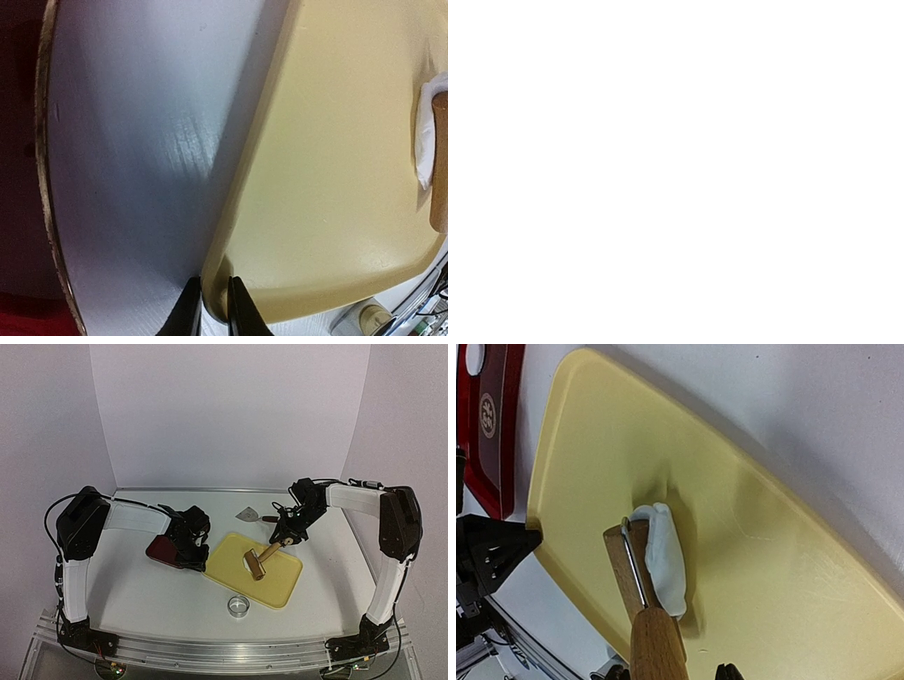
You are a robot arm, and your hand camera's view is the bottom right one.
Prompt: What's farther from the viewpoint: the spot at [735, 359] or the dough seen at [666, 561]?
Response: dough seen at [666, 561]

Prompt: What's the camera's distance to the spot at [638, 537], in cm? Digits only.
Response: 16.2

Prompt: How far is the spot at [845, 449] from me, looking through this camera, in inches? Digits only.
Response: 4.5

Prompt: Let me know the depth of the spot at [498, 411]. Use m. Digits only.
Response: 0.273

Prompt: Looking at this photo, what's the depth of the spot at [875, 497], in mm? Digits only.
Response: 114

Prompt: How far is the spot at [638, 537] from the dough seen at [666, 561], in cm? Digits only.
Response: 2.0

